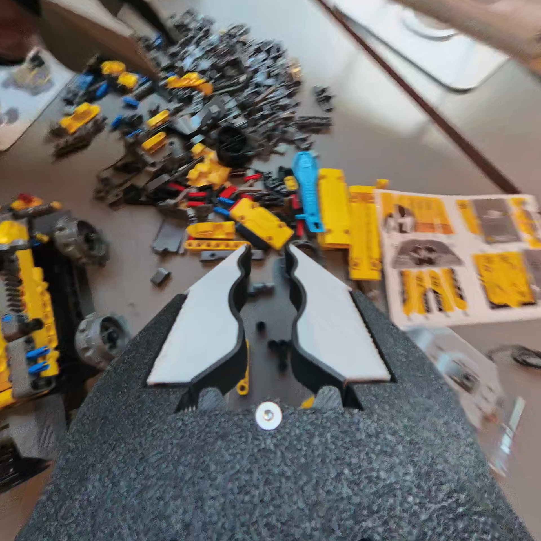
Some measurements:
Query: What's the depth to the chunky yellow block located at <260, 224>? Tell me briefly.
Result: Looks like 8.1 inches.
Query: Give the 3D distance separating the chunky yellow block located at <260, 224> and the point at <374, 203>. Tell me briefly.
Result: About 4.1 inches apart.
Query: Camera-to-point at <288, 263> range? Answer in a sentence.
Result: The point at <288, 263> sits about 5.1 inches away.
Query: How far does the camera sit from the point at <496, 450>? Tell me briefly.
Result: 6.8 inches from the camera.
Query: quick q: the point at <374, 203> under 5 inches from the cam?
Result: No
